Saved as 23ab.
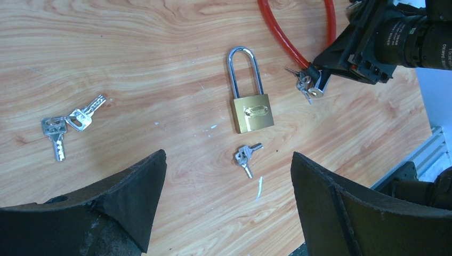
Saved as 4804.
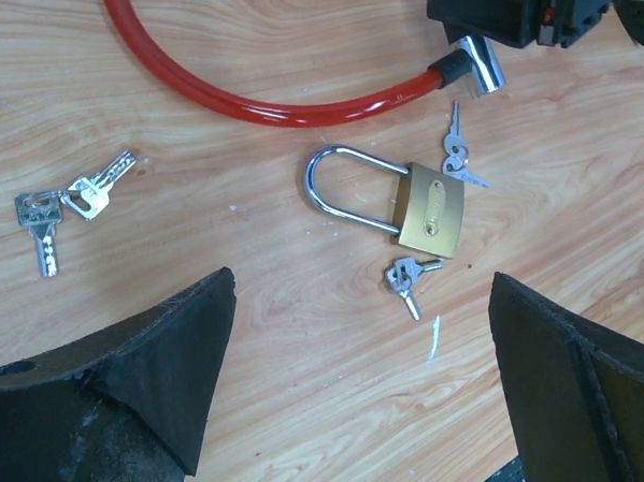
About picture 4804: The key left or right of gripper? left
